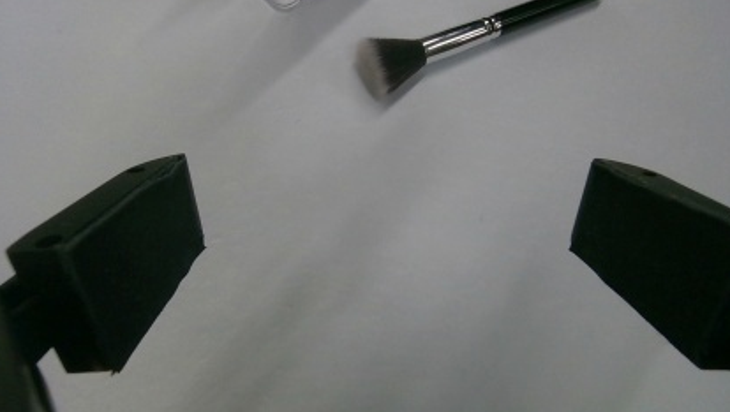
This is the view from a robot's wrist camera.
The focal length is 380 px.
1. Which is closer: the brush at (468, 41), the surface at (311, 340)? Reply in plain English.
Pretty sure it's the surface at (311, 340).
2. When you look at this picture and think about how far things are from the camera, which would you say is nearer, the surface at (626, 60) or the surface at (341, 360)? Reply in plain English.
The surface at (341, 360) is closest.
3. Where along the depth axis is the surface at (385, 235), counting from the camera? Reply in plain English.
Roughly 17.4 cm.
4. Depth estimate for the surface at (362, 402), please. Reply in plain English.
Looks like 15.4 cm.
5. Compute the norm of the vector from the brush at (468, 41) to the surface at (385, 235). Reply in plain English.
Somewhere around 11.0 cm.
